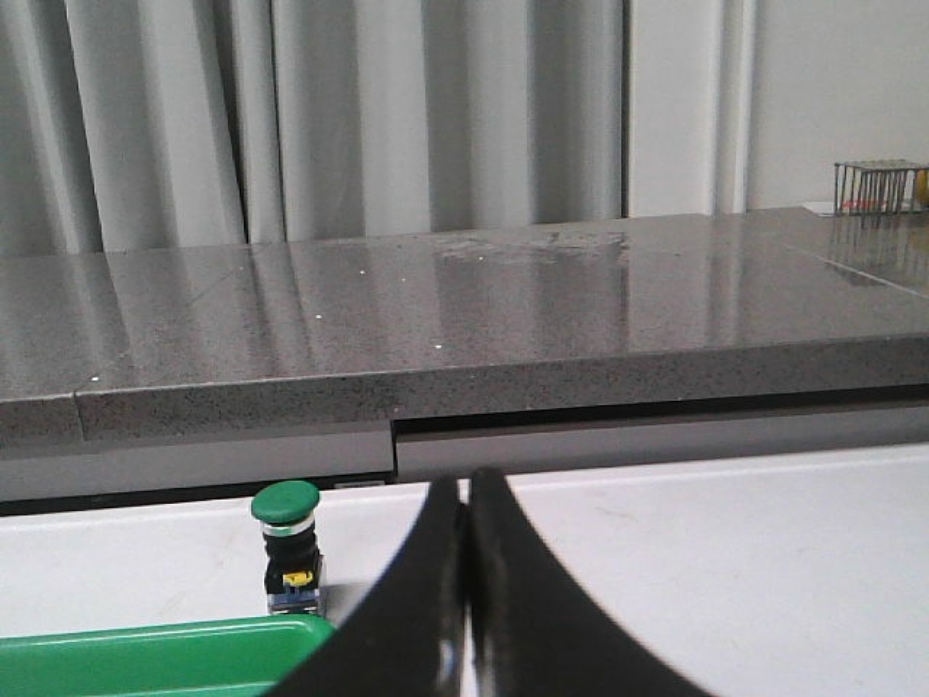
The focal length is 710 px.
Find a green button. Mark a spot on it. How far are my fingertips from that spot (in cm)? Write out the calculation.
Where the fingertips would meet: at (478, 527), depth ≈ 11.7 cm
Green button: at (285, 501), depth ≈ 40.0 cm
Forward = object depth - fingertip depth = 40.0 - 11.7 = 28.3 cm
Right of the fingertips ≈ -10.0 cm
Down from the fingertips ≈ 6.3 cm
Distance = √(forward² + right² + down²) = √(28.3² + (-10.0)² + 6.3²) = 30.7 cm
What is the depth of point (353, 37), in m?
1.059
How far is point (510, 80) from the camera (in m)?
1.062
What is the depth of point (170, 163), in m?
1.084
